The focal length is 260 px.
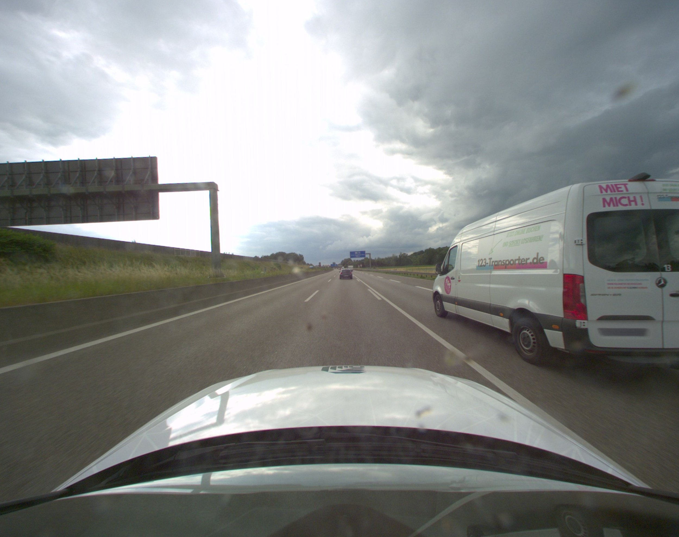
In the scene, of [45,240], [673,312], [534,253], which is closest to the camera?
[673,312]

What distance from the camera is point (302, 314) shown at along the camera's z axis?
8.80m

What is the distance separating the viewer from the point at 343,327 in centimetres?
670

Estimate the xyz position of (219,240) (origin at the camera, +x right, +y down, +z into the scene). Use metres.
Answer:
(-7.97, -1.85, 17.44)

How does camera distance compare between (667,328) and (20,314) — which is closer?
(667,328)

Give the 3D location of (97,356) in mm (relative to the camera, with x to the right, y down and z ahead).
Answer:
(-4393, 1572, 4791)

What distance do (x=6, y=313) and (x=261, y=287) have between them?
47.6 ft

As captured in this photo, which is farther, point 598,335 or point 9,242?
point 9,242

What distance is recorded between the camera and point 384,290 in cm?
1719

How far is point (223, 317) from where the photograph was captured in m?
8.46

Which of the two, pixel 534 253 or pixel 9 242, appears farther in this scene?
pixel 9 242

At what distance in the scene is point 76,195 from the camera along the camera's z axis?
17303mm

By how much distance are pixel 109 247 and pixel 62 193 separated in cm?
3265

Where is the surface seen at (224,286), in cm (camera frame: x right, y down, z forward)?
(-598, 94, 1365)

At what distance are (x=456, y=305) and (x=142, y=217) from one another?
66.4ft

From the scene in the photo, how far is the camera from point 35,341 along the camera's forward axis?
5.20 metres

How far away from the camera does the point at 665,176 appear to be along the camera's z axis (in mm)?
2489

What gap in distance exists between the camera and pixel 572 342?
329 centimetres

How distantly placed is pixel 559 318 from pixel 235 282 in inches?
578

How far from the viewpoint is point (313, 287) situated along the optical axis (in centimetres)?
2115

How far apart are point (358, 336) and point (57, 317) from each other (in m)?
6.56

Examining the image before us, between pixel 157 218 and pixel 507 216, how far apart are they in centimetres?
2026

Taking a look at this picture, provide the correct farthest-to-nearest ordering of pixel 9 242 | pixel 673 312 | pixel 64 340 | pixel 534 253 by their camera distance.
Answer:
pixel 9 242 > pixel 64 340 > pixel 534 253 > pixel 673 312
